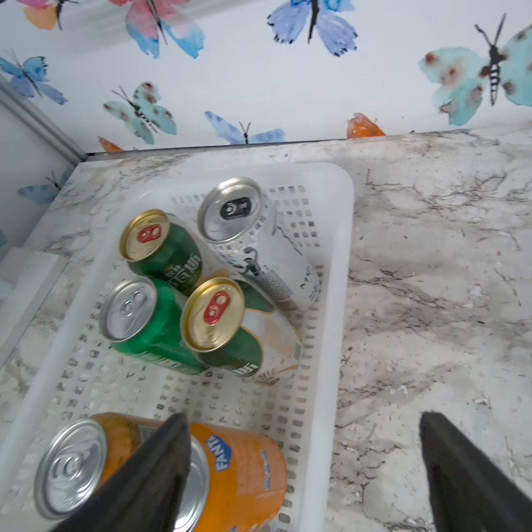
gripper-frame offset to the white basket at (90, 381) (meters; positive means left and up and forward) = (+0.199, -0.131, +0.142)
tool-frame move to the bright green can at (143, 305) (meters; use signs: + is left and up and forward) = (+0.129, -0.050, +0.142)
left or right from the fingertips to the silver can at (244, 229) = left
